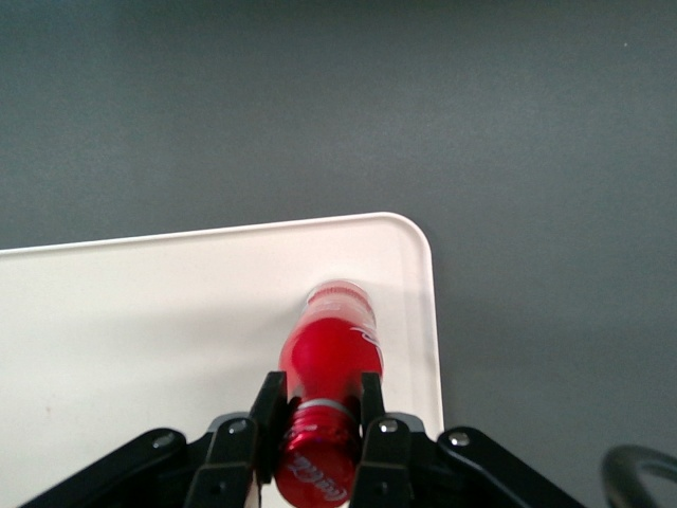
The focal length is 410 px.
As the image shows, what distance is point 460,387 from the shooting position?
31.5 cm

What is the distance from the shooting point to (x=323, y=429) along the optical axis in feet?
0.371

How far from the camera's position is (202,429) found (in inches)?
12.50

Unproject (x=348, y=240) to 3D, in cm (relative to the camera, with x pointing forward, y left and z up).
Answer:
(30.3, -0.4, 1.0)

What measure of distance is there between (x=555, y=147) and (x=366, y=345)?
0.225 m

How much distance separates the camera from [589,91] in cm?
29.5

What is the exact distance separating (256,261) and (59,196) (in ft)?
0.511

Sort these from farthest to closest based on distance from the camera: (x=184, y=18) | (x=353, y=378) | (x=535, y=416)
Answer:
(x=535, y=416) > (x=184, y=18) > (x=353, y=378)

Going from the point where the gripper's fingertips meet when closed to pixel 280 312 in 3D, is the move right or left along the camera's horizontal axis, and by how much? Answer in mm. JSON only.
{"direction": "left", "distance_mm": 38}

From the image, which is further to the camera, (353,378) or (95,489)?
(353,378)

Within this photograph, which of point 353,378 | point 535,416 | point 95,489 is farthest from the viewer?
point 535,416

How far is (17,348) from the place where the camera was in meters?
0.313

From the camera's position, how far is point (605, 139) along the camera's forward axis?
0.298 m

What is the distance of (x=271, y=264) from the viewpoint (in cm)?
30.5

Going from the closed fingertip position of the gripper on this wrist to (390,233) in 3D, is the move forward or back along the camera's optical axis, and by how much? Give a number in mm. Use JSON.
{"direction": "forward", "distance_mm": 148}

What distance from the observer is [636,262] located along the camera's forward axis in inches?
12.04

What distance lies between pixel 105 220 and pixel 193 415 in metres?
0.164

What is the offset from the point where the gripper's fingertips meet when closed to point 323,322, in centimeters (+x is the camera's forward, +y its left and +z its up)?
(3.3, 0.0, 2.2)

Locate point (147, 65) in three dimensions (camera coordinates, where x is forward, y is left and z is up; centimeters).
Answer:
(29.4, 14.3, 13.8)

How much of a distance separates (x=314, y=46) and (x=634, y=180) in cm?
25.6

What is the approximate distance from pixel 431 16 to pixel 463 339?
0.239 meters

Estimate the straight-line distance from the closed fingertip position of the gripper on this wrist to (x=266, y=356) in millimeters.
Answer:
166

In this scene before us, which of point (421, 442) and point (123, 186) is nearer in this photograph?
point (421, 442)

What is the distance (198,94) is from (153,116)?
37mm

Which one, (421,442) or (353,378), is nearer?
(421,442)

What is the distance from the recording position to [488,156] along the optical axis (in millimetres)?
299

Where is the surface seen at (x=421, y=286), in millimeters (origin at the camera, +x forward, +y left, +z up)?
(306, -59, -24)
